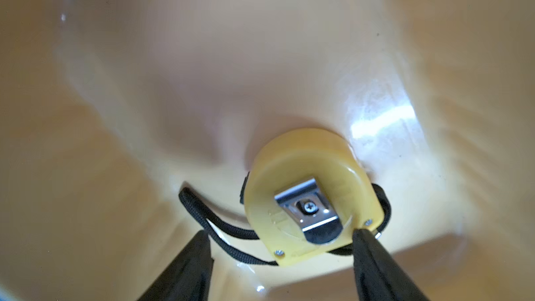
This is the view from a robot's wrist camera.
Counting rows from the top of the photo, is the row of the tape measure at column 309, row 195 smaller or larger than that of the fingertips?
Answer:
smaller
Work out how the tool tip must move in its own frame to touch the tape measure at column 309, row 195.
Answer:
right by 1.3 centimetres; up by 2.0 centimetres; forward by 0.6 centimetres
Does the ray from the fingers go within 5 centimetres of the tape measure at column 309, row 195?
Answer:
yes
